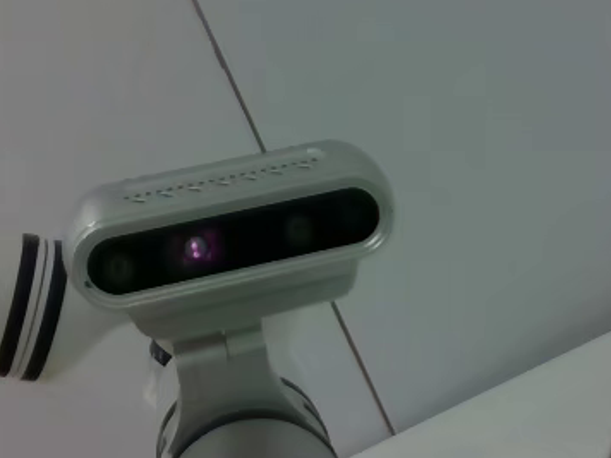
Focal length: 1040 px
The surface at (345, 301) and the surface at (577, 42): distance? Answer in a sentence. The straight-line distance between the surface at (345, 301) and the surface at (577, 42) is 10.0 inches.
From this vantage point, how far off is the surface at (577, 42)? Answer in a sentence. The distance between the lens and the surface at (577, 42) is 29.3 inches.
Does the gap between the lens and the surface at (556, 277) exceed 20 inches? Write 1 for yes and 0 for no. 1
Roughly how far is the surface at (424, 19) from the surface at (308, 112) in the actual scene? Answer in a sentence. The vector from the surface at (424, 19) to the surface at (308, 112) has a length of 4.1 inches.
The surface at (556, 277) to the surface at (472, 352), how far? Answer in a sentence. distance from the surface at (556, 277) to the surface at (472, 352) is roughly 3.4 inches
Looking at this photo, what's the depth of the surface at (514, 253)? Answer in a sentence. The scene depth at the surface at (514, 253) is 30.2 inches.
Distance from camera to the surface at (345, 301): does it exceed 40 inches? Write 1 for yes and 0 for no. 0
